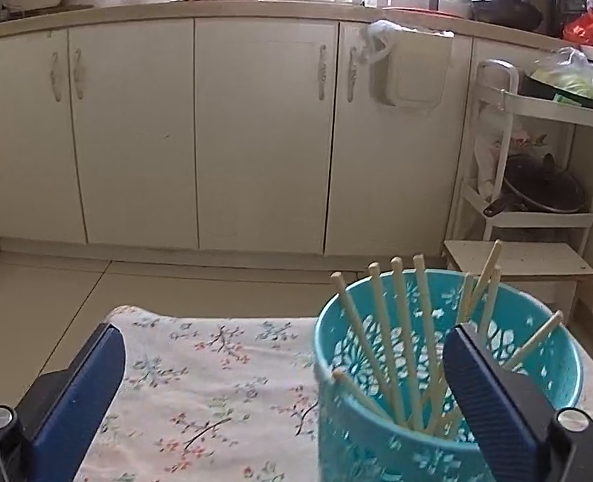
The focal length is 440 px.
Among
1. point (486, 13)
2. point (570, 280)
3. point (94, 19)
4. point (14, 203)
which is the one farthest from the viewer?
point (486, 13)

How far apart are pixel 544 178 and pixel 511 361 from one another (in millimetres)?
1054

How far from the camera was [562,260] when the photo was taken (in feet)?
3.11

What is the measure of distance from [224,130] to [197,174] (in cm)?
14.9

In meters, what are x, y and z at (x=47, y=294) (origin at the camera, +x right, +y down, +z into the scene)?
(-0.742, 0.172, 1.149)

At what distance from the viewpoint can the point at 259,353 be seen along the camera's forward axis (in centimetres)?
40.8

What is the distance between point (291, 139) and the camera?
3.787 ft

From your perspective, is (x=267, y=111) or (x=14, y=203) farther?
(x=14, y=203)

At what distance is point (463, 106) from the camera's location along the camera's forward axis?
1110 millimetres

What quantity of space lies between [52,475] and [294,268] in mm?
1282

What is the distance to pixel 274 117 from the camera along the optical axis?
3.693 ft

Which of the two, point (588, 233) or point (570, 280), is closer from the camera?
point (570, 280)

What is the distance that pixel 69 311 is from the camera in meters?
1.10

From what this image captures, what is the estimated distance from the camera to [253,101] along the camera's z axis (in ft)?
3.62

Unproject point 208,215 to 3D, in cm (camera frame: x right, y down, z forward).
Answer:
(-25.5, -7.5, 125.6)

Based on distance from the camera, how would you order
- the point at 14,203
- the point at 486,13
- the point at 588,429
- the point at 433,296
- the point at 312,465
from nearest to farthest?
the point at 588,429 → the point at 433,296 → the point at 312,465 → the point at 14,203 → the point at 486,13

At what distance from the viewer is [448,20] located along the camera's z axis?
100.3 centimetres

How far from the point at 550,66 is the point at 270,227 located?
91.1 centimetres

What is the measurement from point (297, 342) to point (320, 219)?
0.86m

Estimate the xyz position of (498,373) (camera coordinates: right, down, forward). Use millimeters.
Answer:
(45, 30, 87)

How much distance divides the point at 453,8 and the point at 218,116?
1058mm

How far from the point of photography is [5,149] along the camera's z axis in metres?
1.13

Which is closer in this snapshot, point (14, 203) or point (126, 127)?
point (126, 127)
